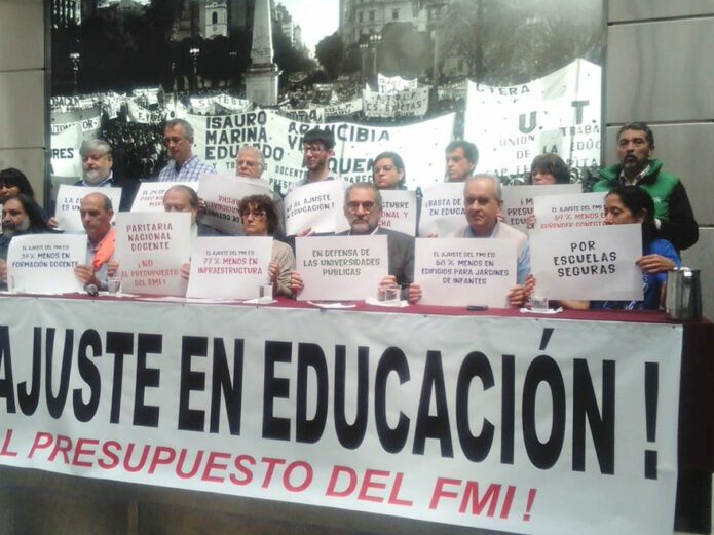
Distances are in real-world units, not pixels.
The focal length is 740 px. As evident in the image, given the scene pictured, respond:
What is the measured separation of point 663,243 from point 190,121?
522cm

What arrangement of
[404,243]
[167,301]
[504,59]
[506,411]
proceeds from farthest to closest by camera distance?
1. [504,59]
2. [404,243]
3. [167,301]
4. [506,411]

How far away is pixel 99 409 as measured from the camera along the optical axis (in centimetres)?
333

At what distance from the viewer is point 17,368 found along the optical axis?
11.4 feet

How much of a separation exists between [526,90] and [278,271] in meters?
3.61

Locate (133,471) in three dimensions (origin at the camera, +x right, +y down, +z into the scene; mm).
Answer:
(-999, 913, 3237)

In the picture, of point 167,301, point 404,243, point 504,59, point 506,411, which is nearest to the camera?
point 506,411

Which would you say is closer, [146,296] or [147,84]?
[146,296]

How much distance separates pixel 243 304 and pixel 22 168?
603 centimetres

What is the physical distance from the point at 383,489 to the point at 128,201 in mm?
4772

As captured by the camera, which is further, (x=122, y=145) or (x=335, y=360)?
(x=122, y=145)

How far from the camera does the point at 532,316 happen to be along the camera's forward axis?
293 centimetres

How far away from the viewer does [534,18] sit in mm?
6700

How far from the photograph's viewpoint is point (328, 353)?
309 centimetres

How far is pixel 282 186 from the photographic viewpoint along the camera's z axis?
7.48 metres

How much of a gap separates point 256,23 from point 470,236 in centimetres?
441

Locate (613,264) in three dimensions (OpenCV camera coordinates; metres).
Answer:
(1.10, -0.01, 3.22)

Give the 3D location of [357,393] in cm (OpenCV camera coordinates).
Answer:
(0, 52, 303)

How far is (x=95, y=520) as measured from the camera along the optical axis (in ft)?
11.0

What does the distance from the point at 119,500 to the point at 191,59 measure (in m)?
5.58

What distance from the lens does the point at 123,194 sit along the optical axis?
708 cm

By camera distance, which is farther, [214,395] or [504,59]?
[504,59]

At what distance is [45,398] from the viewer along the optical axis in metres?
3.41
